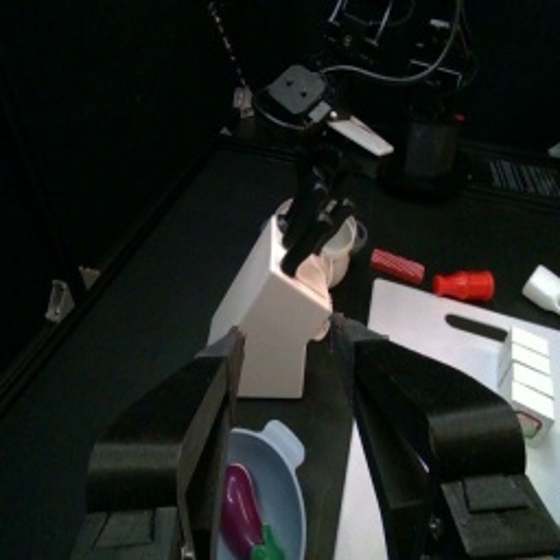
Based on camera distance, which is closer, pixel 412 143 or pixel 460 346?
pixel 460 346

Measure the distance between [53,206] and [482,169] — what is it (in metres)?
0.771

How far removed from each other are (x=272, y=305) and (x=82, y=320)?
0.292 metres

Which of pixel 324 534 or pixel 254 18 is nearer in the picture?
pixel 324 534

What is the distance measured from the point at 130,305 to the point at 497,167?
746mm

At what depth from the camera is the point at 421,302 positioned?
1.586 feet

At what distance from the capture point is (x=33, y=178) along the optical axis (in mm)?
380

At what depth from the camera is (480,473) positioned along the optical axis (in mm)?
71

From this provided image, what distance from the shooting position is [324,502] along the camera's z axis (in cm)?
32.9

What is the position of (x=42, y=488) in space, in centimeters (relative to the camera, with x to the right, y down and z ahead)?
(-23.2, 15.1, 33.0)

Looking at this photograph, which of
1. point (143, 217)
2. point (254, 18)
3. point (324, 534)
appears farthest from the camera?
point (254, 18)

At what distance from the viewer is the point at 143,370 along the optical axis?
1.357ft

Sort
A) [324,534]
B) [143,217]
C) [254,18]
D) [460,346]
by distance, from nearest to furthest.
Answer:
[324,534] < [460,346] < [143,217] < [254,18]

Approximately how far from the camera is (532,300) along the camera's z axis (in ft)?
1.587

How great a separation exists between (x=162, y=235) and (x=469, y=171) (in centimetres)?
59.2

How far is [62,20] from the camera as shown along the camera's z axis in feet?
1.319

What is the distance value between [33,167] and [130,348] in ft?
0.619

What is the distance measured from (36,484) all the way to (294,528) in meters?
0.257

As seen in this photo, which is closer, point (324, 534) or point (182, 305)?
point (324, 534)

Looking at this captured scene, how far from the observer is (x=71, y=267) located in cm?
44.4

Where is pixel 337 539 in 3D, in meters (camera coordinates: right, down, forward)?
(0.052, 0.175, 0.309)

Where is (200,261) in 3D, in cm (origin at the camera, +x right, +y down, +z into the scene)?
(-12.6, -2.4, 53.3)

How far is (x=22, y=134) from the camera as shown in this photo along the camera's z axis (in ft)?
1.192
